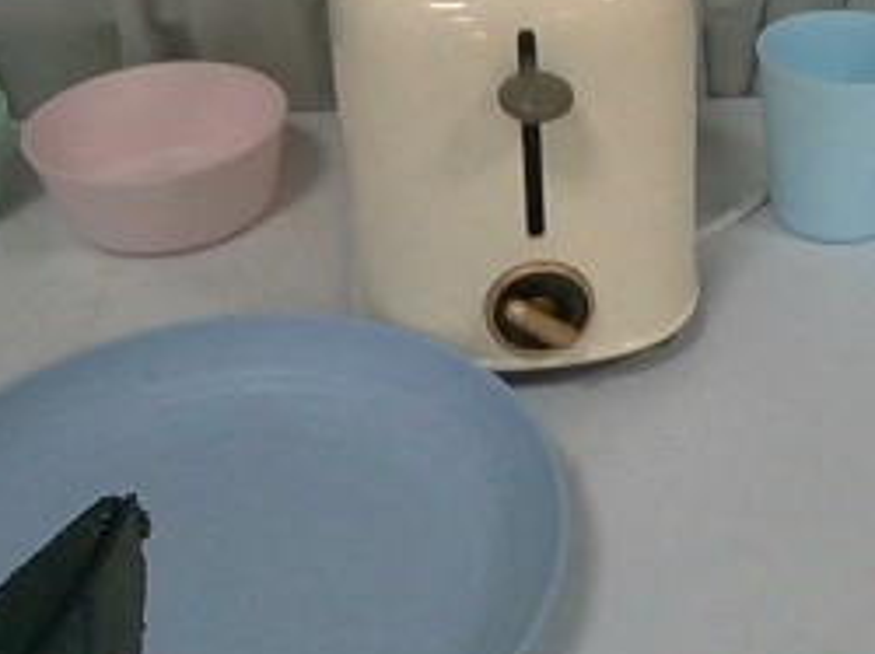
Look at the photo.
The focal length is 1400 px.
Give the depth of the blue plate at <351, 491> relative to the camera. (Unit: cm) 47.9cm
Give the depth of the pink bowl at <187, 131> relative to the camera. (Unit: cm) 68.4cm
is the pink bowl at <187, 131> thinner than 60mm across no
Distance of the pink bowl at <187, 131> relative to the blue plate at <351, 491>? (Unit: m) 0.267m
